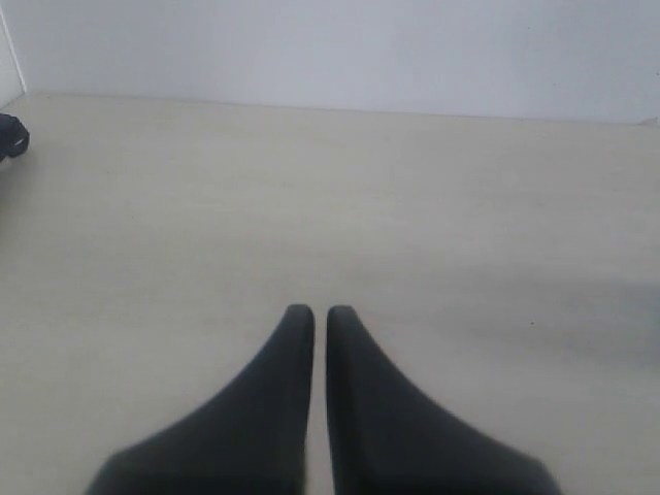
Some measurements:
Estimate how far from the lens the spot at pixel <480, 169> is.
That's 550 mm.

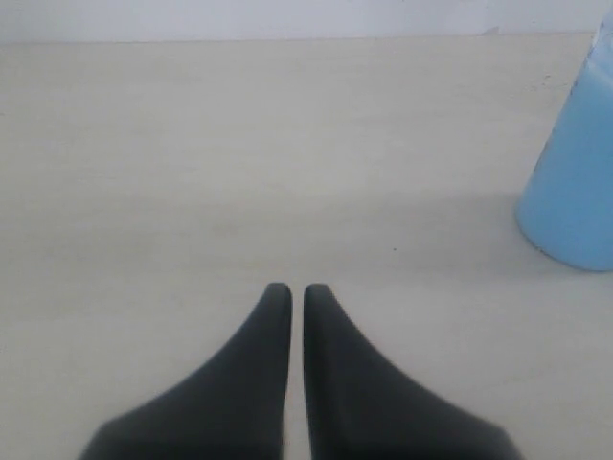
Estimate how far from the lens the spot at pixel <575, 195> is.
That's 312 mm.

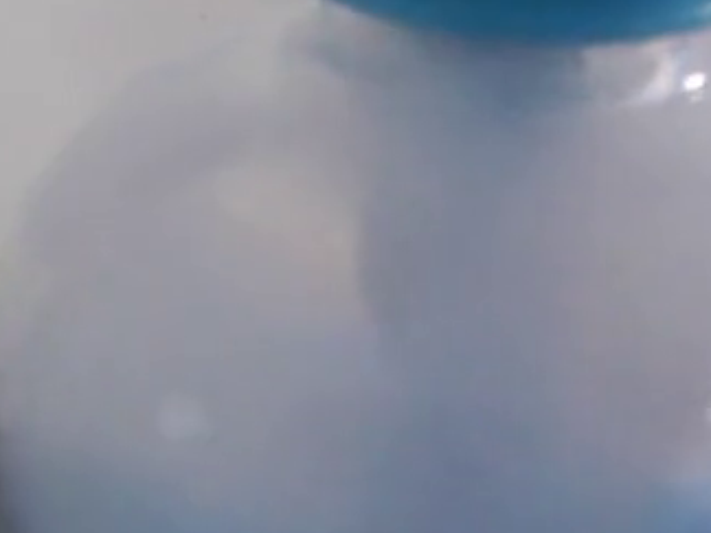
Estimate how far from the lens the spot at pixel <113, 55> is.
That's 387 mm.

